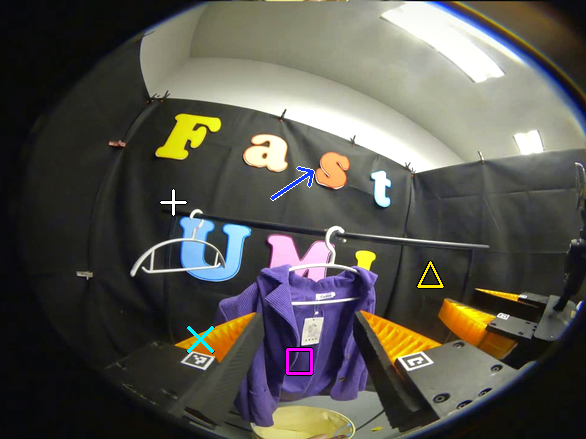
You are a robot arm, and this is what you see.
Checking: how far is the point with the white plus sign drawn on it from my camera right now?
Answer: Approx. 76.4 centimeters
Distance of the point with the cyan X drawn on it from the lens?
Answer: Approx. 9.8 centimeters
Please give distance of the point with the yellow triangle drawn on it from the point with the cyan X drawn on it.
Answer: Approx. 119.3 centimeters
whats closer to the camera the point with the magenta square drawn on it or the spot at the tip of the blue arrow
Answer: The point with the magenta square drawn on it
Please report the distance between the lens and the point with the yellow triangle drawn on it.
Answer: Approx. 88.7 centimeters
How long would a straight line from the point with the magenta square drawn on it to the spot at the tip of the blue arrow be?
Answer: Approx. 94.2 centimeters
